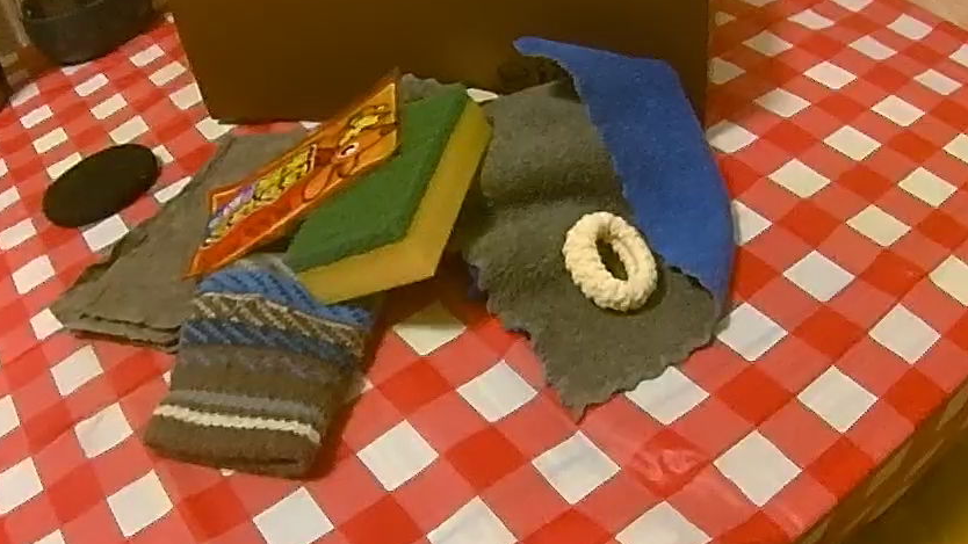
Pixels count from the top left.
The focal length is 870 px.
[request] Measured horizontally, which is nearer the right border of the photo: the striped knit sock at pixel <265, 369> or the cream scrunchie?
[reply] the cream scrunchie
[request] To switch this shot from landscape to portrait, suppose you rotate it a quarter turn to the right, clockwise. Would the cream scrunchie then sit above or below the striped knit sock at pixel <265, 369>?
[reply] below
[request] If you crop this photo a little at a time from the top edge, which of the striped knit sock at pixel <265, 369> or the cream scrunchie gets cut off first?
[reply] the cream scrunchie
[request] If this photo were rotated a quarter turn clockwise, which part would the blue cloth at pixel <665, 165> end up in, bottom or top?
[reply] bottom
